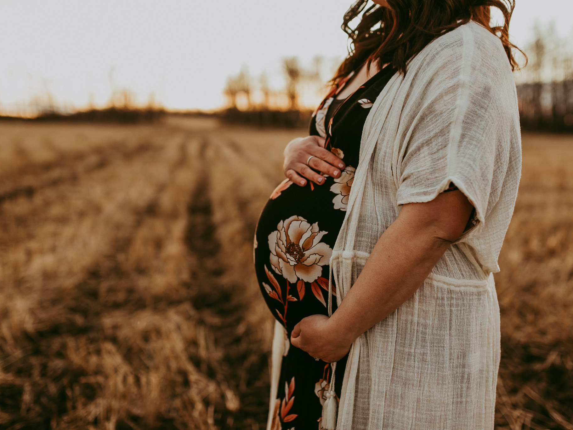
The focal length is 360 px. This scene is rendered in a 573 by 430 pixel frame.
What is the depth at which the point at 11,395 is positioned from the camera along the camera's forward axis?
6.46 ft

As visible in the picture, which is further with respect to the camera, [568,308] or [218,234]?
[218,234]

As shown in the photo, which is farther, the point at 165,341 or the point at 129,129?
the point at 129,129

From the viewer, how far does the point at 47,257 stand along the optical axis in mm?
3332

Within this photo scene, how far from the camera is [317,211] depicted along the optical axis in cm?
93

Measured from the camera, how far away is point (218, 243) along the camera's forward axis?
431 cm

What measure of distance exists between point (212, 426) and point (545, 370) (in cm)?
193

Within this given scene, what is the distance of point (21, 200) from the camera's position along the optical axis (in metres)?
5.37

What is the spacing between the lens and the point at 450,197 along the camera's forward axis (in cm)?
67

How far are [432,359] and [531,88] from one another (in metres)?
41.8

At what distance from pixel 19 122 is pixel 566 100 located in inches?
2199

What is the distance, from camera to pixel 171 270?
334cm

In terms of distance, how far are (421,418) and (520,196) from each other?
6.56 meters

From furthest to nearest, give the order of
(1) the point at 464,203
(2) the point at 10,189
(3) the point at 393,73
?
1. (2) the point at 10,189
2. (3) the point at 393,73
3. (1) the point at 464,203

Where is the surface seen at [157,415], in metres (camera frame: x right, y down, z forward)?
(-0.65, 1.01, 1.85)

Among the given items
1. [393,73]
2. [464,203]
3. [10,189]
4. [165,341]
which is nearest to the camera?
[464,203]

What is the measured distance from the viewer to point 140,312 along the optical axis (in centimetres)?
275

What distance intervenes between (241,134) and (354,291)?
2985 centimetres

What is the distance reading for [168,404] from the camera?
1926 millimetres

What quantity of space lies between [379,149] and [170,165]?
1035cm

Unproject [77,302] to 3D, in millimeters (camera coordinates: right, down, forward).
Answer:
(-1631, 684, 2878)

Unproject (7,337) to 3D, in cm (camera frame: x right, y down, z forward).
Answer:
(-174, 77, 231)

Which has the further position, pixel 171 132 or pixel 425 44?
pixel 171 132
